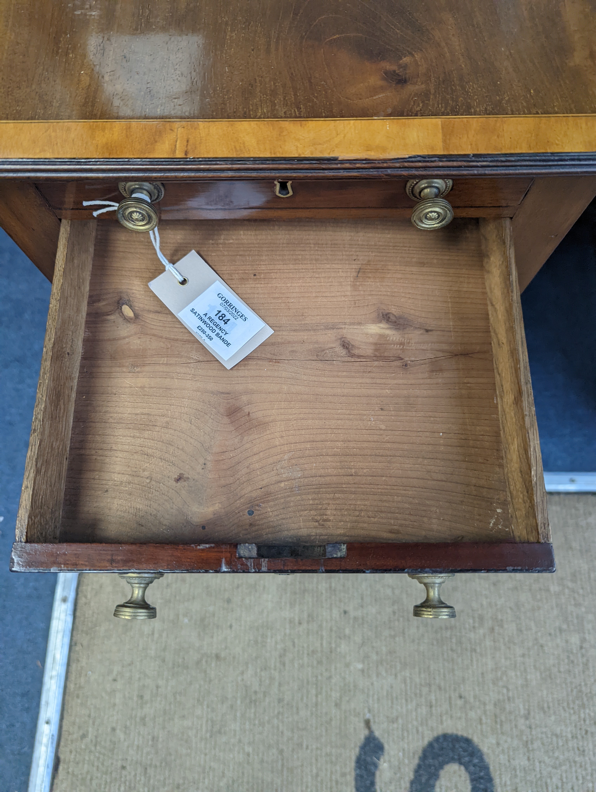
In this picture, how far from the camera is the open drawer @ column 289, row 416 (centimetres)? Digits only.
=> 63.0
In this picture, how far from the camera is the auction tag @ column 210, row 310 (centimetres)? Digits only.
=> 64.6
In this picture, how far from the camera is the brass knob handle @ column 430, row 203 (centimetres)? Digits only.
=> 59.3
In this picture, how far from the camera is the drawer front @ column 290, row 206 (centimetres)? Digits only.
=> 63.5
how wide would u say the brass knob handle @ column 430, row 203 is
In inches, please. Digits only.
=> 1.1
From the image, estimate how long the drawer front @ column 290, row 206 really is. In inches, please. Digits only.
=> 16.3
